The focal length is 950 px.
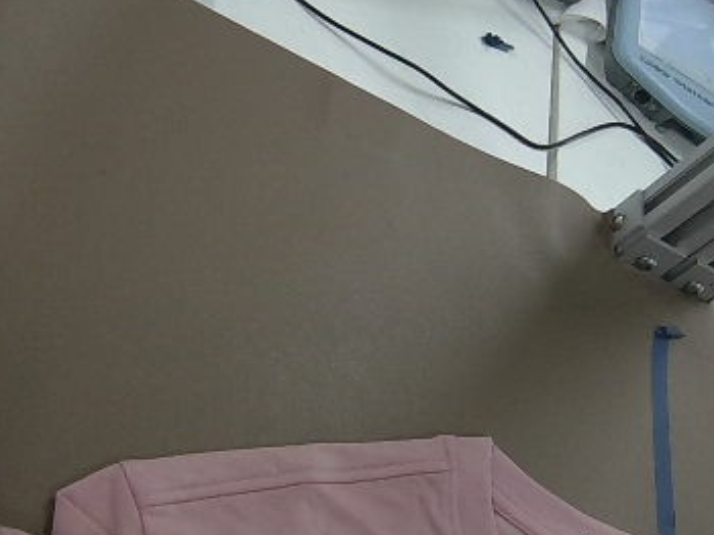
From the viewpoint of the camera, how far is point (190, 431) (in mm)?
330

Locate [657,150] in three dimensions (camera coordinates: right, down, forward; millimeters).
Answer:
(245, -96, 770)

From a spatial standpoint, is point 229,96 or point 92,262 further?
point 229,96

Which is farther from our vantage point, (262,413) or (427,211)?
(427,211)

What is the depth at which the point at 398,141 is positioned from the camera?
46.1 cm

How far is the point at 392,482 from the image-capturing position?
0.358 meters

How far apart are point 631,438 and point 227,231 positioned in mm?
206

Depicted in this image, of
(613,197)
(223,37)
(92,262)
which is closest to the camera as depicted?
(92,262)

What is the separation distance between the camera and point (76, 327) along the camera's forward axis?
1.081ft

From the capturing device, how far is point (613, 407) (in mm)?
437

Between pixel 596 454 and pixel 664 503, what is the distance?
0.039 meters

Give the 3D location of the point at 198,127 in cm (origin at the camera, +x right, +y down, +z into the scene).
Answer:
(-6.7, -5.9, 40.4)

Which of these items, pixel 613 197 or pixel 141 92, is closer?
pixel 141 92

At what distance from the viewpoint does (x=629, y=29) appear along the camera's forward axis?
0.793 m

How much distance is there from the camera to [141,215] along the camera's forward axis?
36.7 cm

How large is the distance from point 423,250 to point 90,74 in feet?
0.529

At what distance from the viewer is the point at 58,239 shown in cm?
34.4

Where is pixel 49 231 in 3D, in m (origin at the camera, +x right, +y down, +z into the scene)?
(-0.111, -0.013, 0.344)

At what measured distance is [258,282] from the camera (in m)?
0.376

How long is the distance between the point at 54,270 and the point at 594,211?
28.9 cm

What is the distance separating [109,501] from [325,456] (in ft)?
0.269

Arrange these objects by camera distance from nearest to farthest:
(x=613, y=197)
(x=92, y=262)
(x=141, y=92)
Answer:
(x=92, y=262) → (x=141, y=92) → (x=613, y=197)

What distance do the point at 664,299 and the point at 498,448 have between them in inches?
6.17
